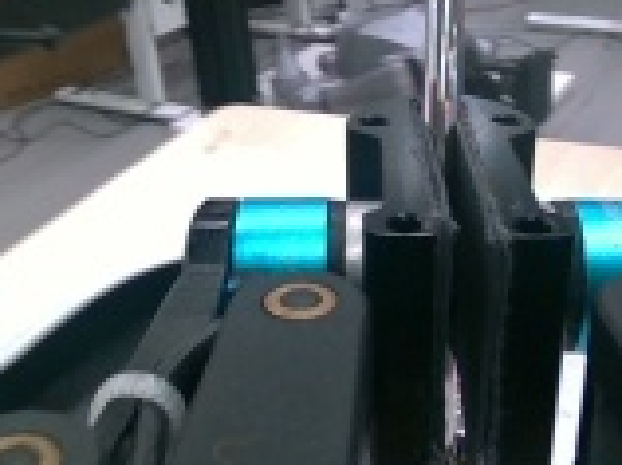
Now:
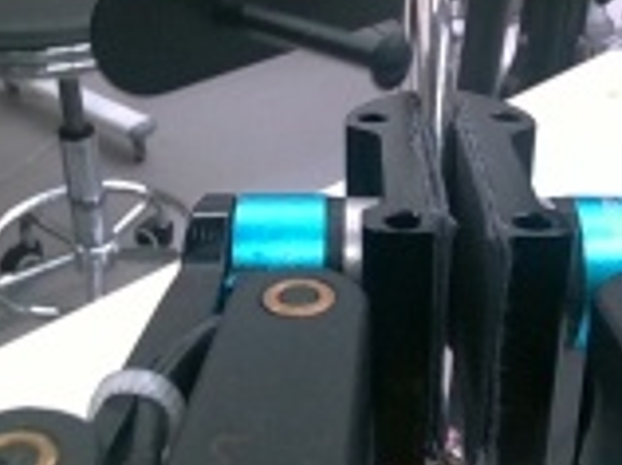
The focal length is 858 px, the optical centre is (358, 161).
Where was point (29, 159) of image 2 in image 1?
out of view
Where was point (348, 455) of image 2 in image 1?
on the gripper
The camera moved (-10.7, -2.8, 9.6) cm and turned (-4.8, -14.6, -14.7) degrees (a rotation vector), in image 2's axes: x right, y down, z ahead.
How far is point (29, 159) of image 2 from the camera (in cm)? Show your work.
In image 1: out of view, so can't triangulate
Depth by eye ≈ 167.8 cm
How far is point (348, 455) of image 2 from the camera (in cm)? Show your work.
In image 1: it moves with the camera, so can't triangulate
Depth by eye ≈ 5.6 cm
